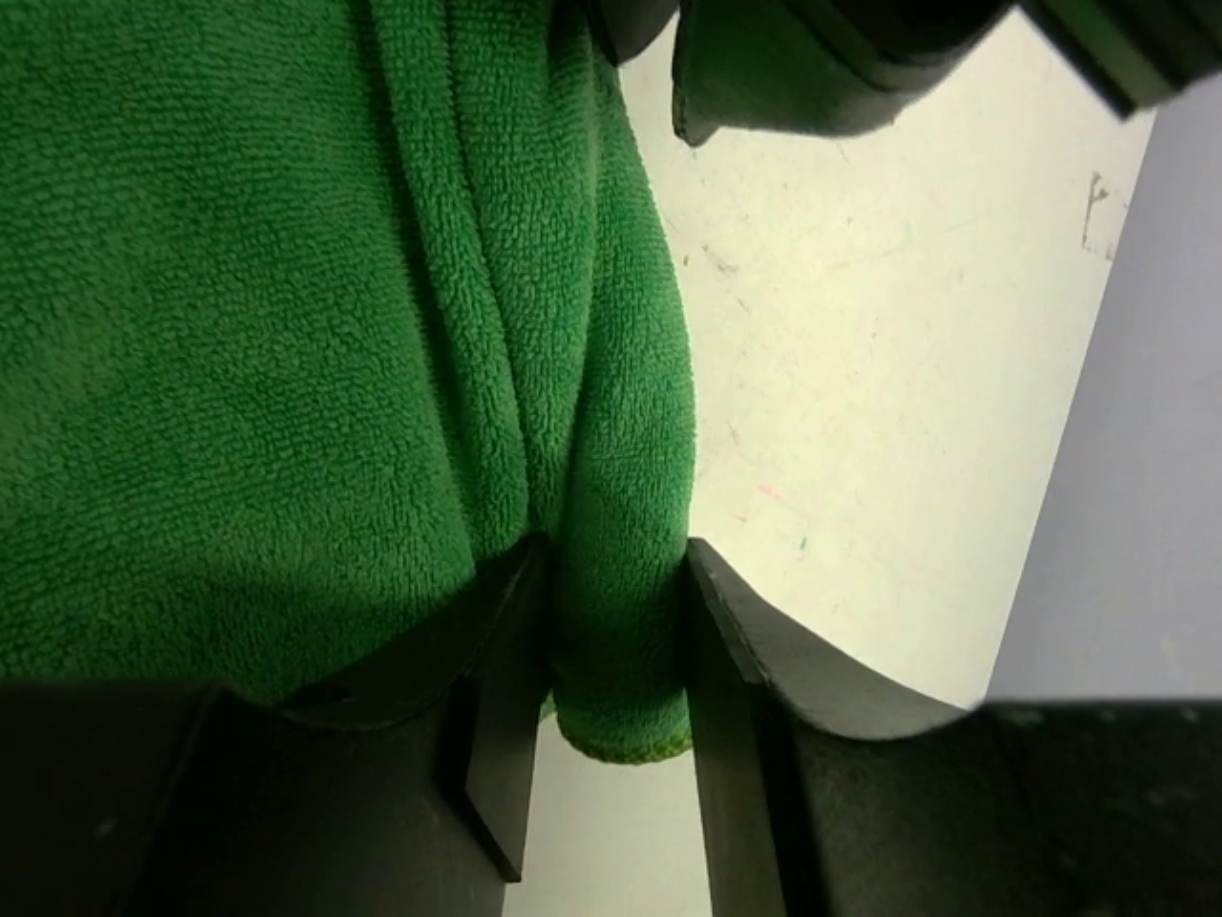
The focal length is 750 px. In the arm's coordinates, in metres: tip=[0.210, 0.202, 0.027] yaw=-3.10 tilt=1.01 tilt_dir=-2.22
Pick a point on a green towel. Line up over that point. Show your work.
Green towel: at (340, 319)
Where the gripper would land: (619, 560)
Gap right in the image: about -0.051 m
Gap up in the image: about 0.045 m
Image right, in the arm's axes = (cos(yaw), sin(yaw)) = (cos(-3.10), sin(-3.10)) = (-0.999, -0.042)
Image up, in the arm's axes = (-sin(yaw), cos(yaw)) = (0.042, -0.999)
Move = gap right * image right + gap up * image up = -0.051 * (-0.999, -0.042) + 0.045 * (0.042, -0.999) = (0.053, -0.043) m
Target = tip + move = (0.210, 0.202) + (0.053, -0.043) = (0.263, 0.159) m
Distance to move = sqrt(0.053^2 + (-0.043)^2) = 0.068 m
Already lined up (within 0.02 m)? 0.068 >= 0.02, so no
